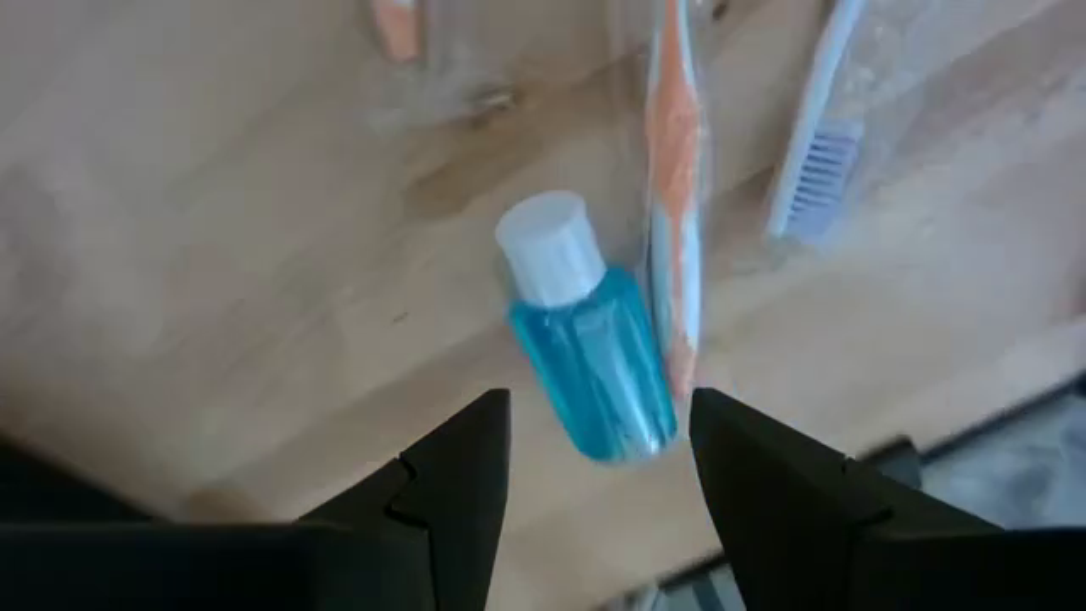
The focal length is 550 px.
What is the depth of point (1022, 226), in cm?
18.0
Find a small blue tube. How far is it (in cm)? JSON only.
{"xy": [584, 360], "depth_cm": 15.4}
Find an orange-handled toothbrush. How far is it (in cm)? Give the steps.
Location: (669, 221)
Edges: (649, 201), (703, 201)
Size in the image = 703 - 649 = 54 px
True size ≈ 1.6 cm
Depth = focal length × true size / size in the image = 550 × 1.6 / 54 = 16.3 cm
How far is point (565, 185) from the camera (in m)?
0.142
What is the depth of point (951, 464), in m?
0.260
